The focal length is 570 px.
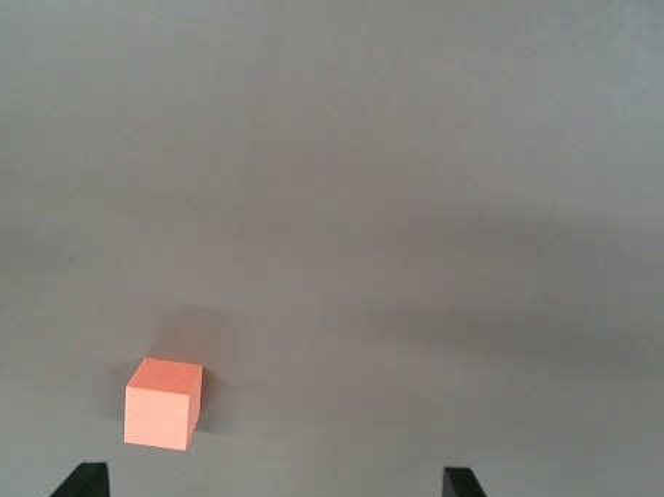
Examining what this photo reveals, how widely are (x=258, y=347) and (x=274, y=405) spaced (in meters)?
0.07

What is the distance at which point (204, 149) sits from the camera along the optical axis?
51.0 centimetres

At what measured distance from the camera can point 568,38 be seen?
0.49 metres

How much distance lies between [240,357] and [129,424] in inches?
4.86

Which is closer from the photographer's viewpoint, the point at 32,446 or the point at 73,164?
the point at 73,164

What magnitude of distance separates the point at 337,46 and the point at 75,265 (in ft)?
1.05

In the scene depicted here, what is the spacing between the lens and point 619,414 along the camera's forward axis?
23.52 inches

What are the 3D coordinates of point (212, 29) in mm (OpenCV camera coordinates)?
(-101, -184, 481)

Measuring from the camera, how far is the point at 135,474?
0.62m

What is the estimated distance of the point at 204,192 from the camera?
1.712ft

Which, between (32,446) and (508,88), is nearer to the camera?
(508,88)

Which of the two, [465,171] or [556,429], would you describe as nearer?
[465,171]

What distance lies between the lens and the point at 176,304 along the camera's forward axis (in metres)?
0.56

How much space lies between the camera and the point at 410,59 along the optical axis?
49.0 cm

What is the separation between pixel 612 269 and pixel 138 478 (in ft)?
1.79

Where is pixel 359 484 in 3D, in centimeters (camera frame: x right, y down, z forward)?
(3.0, 26.4, 62.2)

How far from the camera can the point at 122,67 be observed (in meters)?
0.49

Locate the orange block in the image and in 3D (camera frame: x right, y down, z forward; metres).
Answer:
[163, 404], at (-0.158, 0.146, 0.520)
